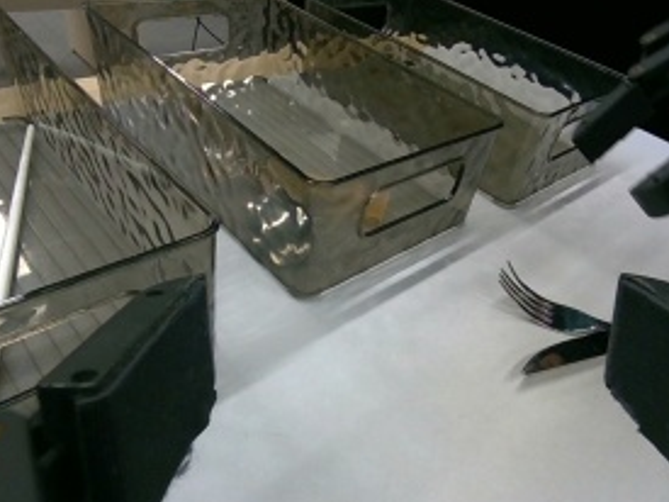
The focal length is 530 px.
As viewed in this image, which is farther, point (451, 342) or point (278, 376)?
point (451, 342)

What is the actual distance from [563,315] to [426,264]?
86 mm

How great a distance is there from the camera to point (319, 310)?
286 millimetres

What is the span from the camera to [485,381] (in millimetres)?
262

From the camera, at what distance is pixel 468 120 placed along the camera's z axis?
0.339m

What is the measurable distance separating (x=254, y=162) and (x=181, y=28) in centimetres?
21.9

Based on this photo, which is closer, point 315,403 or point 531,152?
point 315,403

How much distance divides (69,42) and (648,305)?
6.187ft

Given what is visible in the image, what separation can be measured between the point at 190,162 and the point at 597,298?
267 millimetres

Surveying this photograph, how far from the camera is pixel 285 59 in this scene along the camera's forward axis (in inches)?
18.48

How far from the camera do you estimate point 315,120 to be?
44.9 centimetres

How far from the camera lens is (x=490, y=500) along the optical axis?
0.701ft

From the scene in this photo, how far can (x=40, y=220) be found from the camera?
309 mm

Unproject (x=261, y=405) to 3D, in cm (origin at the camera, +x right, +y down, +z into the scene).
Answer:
(-3.2, 6.9, 23.7)

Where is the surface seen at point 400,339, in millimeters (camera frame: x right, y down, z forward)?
(35, 47, 277)

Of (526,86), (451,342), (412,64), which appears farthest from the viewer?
(526,86)

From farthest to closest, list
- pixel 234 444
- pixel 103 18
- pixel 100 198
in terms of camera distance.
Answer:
1. pixel 103 18
2. pixel 100 198
3. pixel 234 444

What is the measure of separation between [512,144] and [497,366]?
17.0 cm

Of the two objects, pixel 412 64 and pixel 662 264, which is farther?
pixel 412 64

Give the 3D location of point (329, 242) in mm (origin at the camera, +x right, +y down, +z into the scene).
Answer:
(-2, -4, 270)

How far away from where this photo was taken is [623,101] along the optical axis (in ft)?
0.882

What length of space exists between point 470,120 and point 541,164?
0.263ft

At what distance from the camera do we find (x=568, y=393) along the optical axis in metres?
0.262
